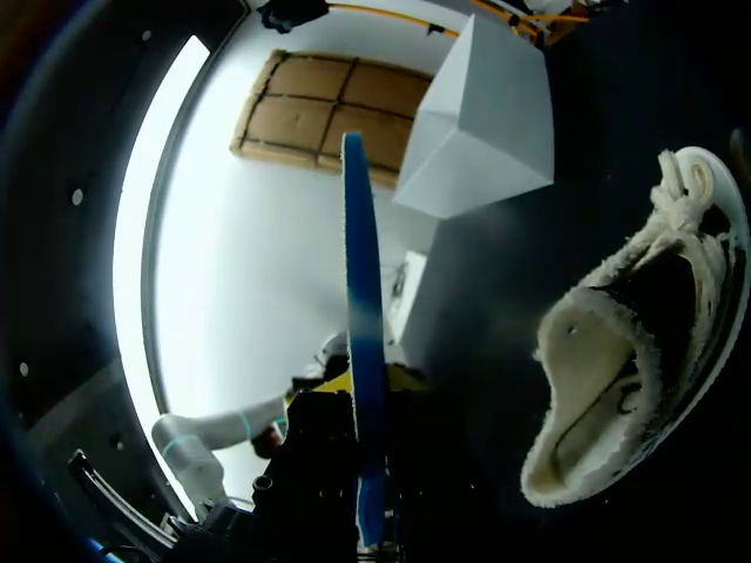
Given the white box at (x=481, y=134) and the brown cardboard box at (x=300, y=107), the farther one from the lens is the brown cardboard box.
